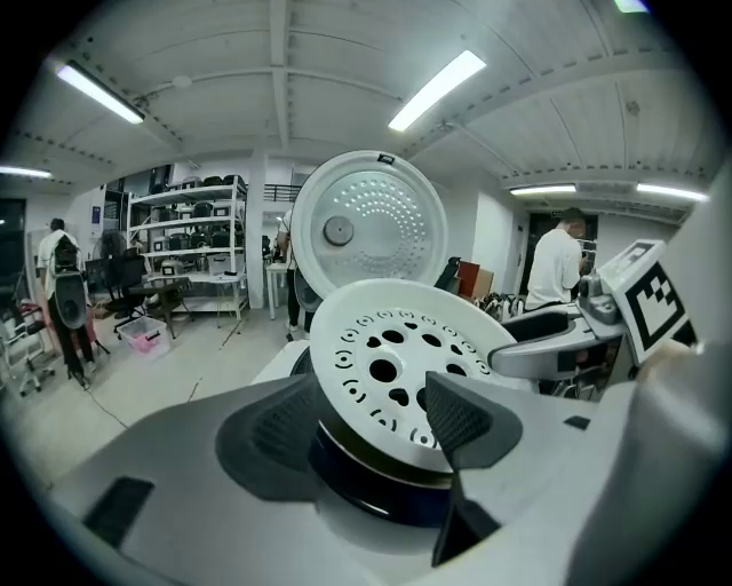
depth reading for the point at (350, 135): 7.0 feet
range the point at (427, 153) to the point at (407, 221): 10.6 feet
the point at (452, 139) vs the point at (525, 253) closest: the point at (452, 139)
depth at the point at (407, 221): 0.9 feet
